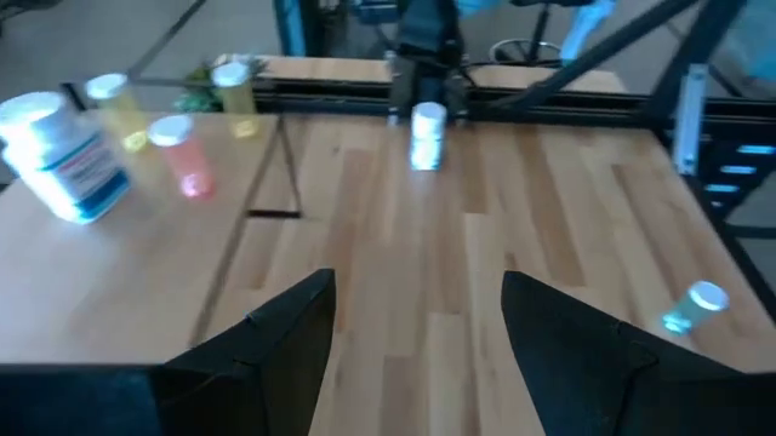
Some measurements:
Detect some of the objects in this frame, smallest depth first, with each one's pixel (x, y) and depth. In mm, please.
1. white plastic bottle: [61, 154]; 254 mm
2. pink vial: [183, 153]; 285 mm
3. yellow vial: [232, 79]; 321 mm
4. yellow vial: [123, 116]; 328 mm
5. clear vial: [703, 299]; 356 mm
6. clear vial: [428, 125]; 501 mm

